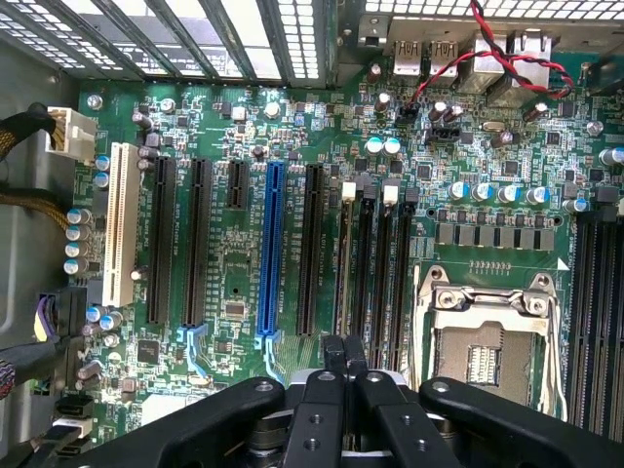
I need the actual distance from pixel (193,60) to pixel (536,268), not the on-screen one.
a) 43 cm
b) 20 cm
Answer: b
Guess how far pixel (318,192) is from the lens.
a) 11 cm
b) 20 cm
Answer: b
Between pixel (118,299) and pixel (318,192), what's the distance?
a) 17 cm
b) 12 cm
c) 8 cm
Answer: b
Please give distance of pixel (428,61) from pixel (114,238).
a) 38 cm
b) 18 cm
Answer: b
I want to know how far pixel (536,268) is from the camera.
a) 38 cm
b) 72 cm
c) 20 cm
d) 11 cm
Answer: c
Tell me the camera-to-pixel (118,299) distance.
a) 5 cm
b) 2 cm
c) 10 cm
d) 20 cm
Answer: d
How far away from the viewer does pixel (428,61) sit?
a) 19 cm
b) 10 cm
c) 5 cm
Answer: a
